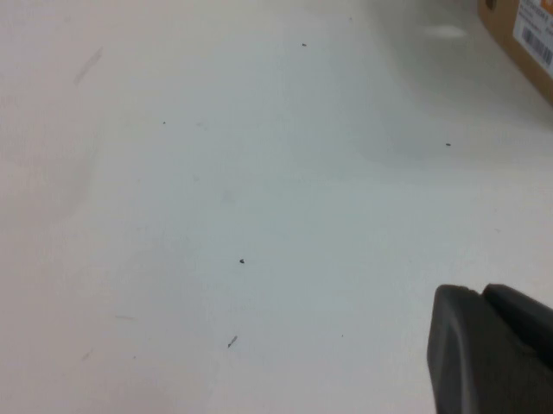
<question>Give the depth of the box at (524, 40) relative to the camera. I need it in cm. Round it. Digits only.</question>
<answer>40</answer>
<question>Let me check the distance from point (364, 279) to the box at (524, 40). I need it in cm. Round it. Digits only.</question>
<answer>25</answer>
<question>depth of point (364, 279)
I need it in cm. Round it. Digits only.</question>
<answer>27</answer>
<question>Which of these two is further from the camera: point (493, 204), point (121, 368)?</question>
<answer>point (493, 204)</answer>
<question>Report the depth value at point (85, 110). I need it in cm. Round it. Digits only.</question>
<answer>40</answer>
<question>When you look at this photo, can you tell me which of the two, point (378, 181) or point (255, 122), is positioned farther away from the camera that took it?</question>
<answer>point (255, 122)</answer>
